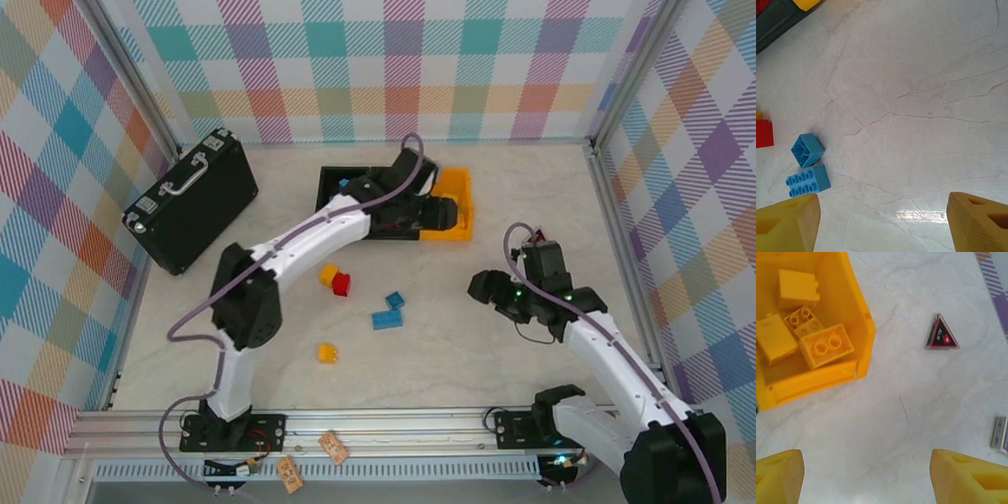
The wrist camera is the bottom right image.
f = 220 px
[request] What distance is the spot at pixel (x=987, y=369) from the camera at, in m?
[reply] Around 0.416m.
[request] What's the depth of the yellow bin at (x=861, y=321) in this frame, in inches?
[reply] Around 8.5in.
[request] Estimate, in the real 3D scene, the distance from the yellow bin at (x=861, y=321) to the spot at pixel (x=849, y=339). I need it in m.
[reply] Around 0.024m.
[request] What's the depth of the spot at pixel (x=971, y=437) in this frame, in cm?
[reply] Around 36.7cm.
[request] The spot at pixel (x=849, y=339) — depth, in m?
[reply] Around 0.227m.
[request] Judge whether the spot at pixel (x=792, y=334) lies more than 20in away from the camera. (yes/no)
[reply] No.
